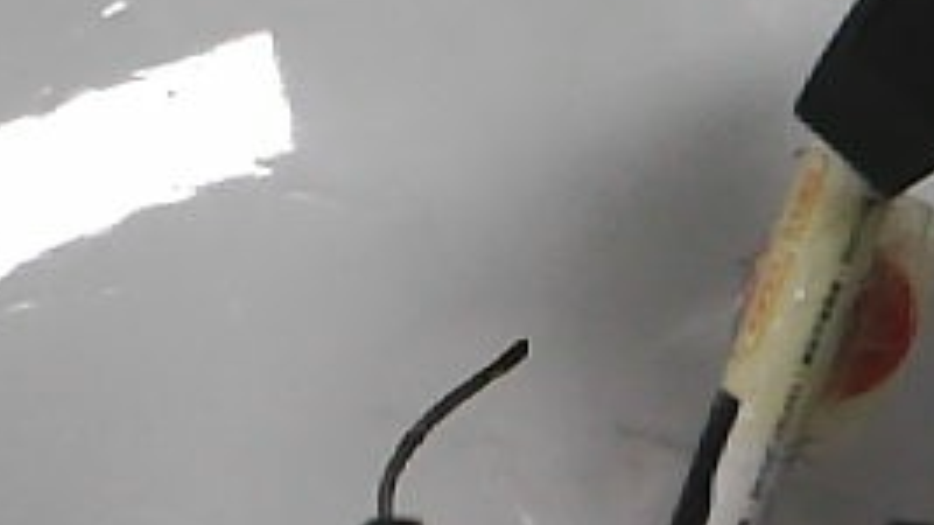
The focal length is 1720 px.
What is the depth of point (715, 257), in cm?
33.0
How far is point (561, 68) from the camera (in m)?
0.34
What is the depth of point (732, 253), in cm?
33.3
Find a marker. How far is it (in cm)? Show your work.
Location: (820, 257)
Opposite edges: (702, 436), (785, 466)
Span in the image = sqrt((785 - 702)^2 + (466 - 436)^2) = 88 px
Actual span ≈ 1.4 cm
Distance = focal length * actual span / span in the image = 1720 * 1.4 / 88 = 27.4 cm
